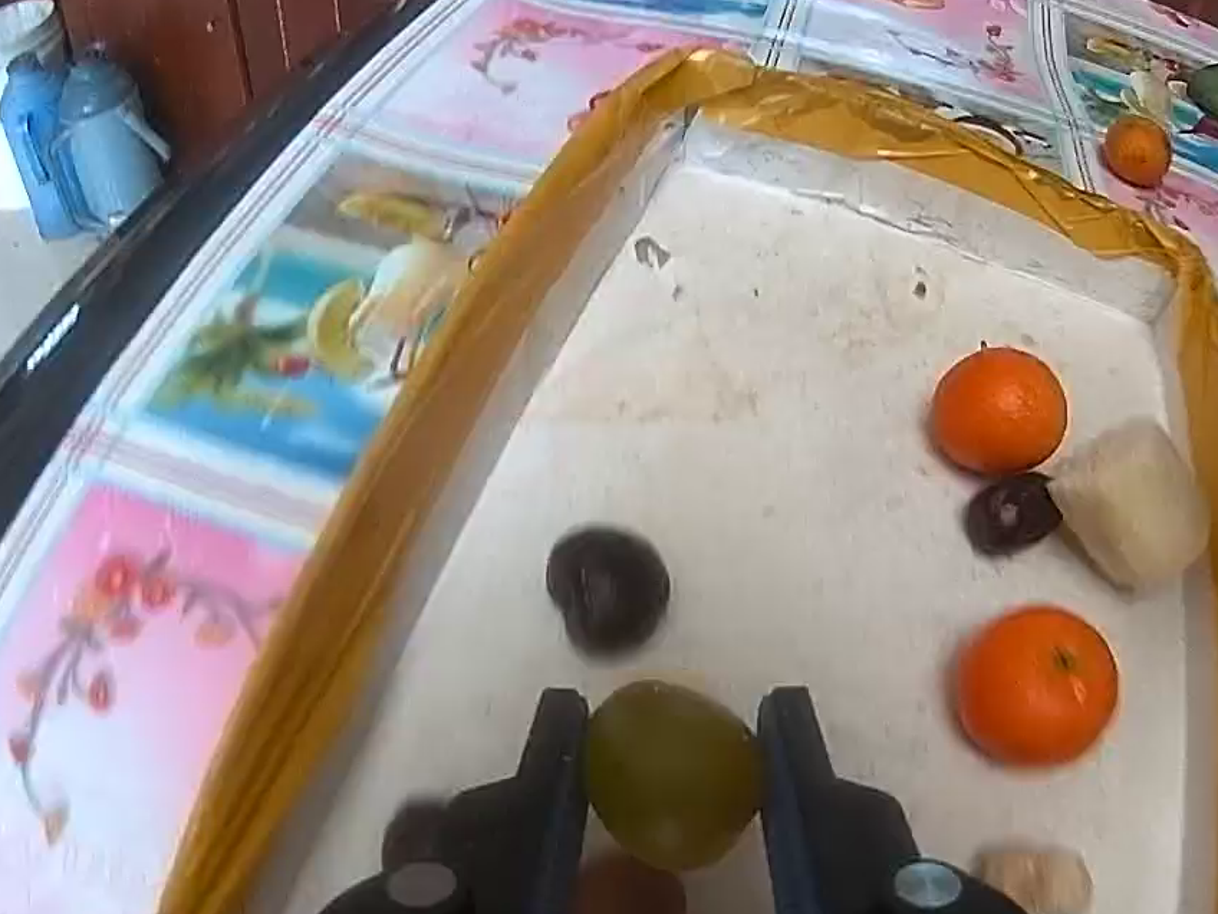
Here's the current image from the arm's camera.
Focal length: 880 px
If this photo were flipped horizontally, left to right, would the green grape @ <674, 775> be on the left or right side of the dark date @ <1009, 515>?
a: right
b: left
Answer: a: right
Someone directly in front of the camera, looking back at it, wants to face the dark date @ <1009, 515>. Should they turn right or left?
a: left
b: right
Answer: a: left
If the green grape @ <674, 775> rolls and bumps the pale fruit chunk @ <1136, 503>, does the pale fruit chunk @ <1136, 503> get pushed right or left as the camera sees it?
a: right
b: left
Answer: a: right
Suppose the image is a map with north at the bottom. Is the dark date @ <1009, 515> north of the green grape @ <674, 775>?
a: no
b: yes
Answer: a: no
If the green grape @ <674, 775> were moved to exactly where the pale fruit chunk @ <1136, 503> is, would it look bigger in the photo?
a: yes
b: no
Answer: b: no
